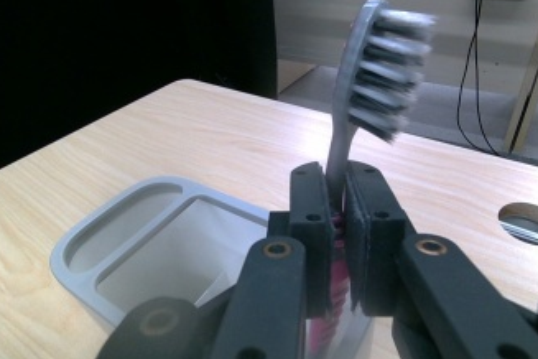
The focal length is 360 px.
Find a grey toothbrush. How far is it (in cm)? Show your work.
Pixel: (387, 48)
Edge pixels: (333, 98), (403, 118)
Size in pixels = √((403 - 333)² + (118 - 98)²) = 73 px
Physical size ≈ 1.8 cm
Depth = focal length × physical size / size in pixels = 360 × 1.8 / 73 = 8.9 cm
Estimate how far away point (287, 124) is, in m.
0.470
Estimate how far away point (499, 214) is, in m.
0.321
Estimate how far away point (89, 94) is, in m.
1.167
